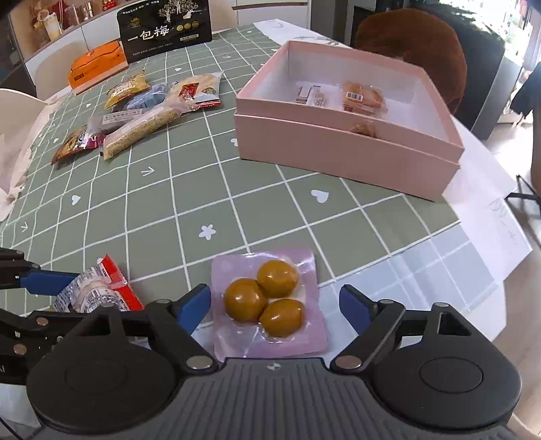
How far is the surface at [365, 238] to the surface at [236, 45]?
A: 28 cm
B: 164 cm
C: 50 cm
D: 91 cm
C

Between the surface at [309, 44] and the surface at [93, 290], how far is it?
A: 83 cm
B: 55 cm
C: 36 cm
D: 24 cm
C

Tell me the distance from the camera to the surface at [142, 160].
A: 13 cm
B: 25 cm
B

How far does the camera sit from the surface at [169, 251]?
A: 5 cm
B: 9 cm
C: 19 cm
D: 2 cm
C

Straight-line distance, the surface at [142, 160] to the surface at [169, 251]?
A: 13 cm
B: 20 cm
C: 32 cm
A

